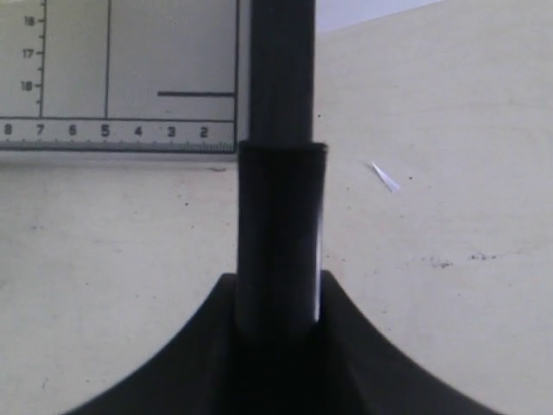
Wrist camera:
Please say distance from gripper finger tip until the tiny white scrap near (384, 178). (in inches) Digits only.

2.8

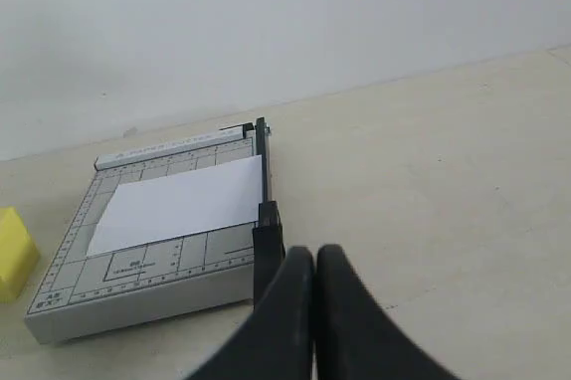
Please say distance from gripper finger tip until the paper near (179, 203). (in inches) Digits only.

13.9

